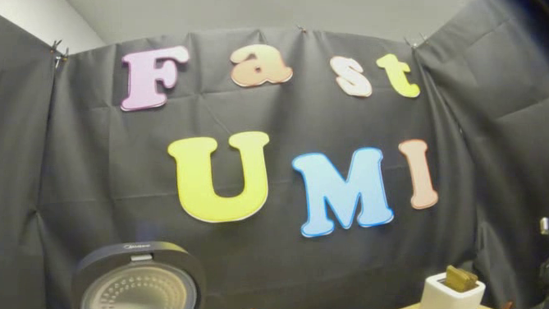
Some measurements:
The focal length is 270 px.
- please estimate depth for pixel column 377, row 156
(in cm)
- The depth is 102.5 centimetres.
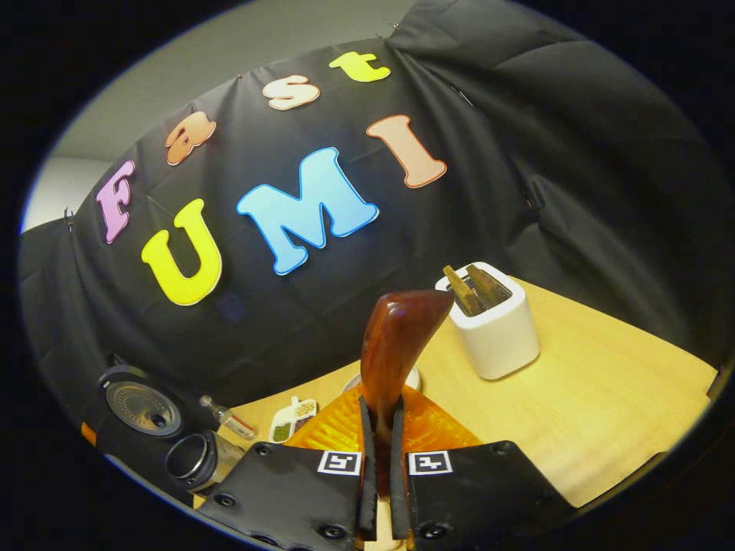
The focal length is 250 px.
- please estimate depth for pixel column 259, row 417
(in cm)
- The depth is 61.5 centimetres.
